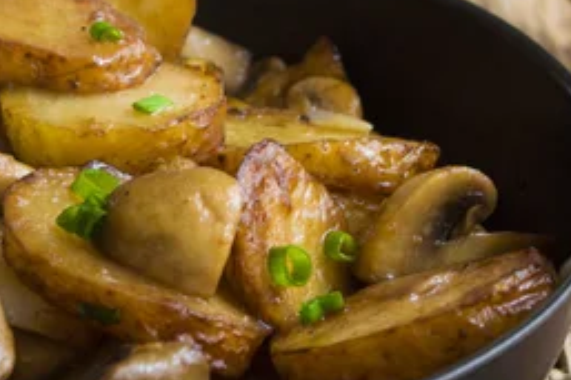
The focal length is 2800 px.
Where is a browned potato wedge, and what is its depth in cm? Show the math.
Pixel: (409, 330)
Edges: (283, 378), (552, 272)
Span in the image = √((552 − 283)² + (378 − 272)²) = 289 px
Real span ≈ 5.7 cm
Distance from the camera = focal length × real span / span in the image = 2800 × 5.7 / 289 = 55.2 cm
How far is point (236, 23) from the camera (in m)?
0.681
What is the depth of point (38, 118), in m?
0.603
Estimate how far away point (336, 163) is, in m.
0.614
